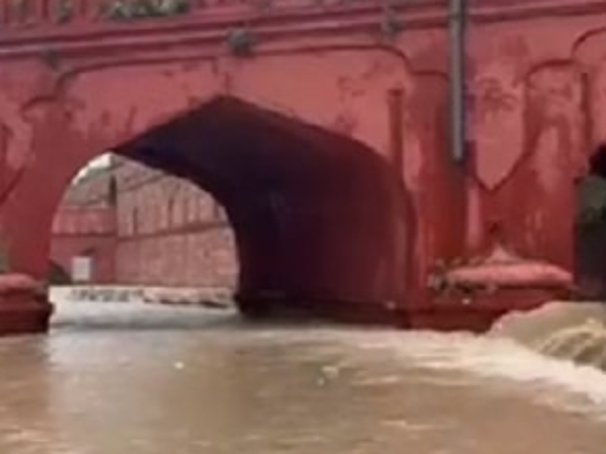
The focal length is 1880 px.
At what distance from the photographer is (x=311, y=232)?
22620mm

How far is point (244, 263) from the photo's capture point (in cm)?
2620

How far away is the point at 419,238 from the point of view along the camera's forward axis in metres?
16.7

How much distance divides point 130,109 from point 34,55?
1.07 meters

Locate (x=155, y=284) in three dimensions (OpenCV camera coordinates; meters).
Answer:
(-3.20, 1.24, 41.18)

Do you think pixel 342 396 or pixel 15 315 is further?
pixel 15 315

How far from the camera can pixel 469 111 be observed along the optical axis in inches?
657

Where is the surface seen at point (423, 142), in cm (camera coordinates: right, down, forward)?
(109, -76, 1689)

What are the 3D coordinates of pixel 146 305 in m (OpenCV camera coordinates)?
(-2.51, 1.26, 30.70)

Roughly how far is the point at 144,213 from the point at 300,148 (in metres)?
23.7

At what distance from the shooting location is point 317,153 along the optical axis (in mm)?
19516

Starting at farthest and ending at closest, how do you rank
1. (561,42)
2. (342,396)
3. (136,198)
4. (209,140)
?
(136,198) → (209,140) → (561,42) → (342,396)

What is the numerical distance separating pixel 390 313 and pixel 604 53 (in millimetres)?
3555

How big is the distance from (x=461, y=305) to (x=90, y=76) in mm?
4342

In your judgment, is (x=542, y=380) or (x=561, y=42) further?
(x=561, y=42)

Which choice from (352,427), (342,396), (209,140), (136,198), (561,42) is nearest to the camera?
(352,427)

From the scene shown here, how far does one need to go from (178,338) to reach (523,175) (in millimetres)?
3630

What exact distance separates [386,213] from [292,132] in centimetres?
122

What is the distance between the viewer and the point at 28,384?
11606 mm

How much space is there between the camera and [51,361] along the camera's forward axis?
45.7ft

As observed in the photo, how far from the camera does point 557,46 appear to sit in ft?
54.1

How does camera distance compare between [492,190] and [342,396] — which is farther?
[492,190]

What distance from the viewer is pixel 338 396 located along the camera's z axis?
1033 centimetres
